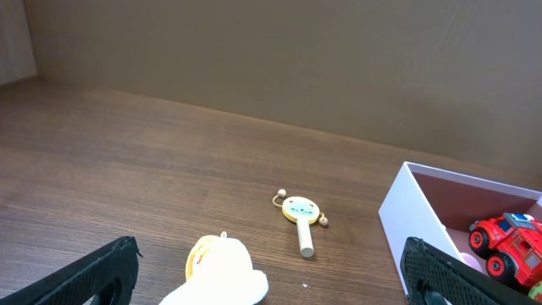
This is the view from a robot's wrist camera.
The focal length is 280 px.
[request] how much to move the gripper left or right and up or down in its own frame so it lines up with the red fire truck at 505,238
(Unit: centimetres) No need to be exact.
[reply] Right: 29 cm, down: 17 cm
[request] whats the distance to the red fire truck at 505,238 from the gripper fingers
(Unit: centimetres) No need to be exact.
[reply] Around 38 cm
